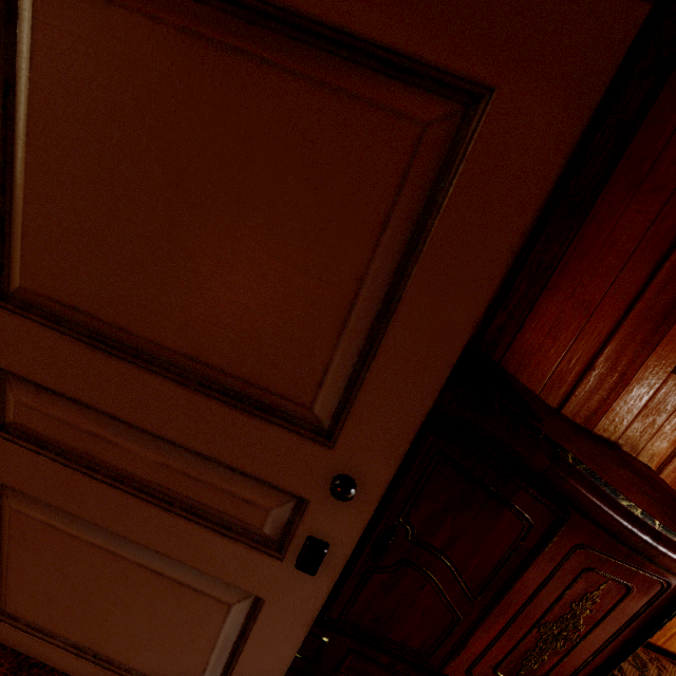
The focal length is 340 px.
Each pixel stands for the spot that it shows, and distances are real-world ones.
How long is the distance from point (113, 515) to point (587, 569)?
50.6 inches

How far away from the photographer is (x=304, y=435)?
732mm

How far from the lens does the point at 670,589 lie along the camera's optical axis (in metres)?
0.90

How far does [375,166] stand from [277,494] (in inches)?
28.8

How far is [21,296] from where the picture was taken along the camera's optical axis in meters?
0.75

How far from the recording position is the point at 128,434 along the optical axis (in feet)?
2.68

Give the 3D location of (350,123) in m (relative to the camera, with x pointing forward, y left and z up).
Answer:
(0.54, -0.02, 0.34)

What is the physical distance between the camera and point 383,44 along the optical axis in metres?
0.50

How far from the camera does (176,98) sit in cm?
57

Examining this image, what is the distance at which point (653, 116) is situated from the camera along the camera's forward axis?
3.35 ft

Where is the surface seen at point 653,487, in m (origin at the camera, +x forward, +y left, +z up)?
(1.09, -1.02, -0.48)

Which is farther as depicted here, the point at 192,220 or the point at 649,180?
the point at 649,180

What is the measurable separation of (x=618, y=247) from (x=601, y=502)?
82 cm

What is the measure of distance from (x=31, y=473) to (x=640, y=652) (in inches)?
96.2

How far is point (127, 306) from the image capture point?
699 millimetres

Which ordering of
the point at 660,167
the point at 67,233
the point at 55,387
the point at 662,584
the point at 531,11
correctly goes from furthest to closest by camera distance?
the point at 660,167
the point at 662,584
the point at 55,387
the point at 67,233
the point at 531,11

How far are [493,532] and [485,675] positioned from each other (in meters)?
0.60

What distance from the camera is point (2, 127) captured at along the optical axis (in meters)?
0.64

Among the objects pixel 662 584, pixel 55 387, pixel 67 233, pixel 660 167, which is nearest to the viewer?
pixel 67 233

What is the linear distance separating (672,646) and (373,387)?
2211 mm

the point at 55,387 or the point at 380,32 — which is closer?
the point at 380,32

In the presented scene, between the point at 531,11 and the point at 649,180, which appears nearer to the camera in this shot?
the point at 531,11

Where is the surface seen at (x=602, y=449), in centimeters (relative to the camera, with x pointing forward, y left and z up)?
(121, -95, -40)
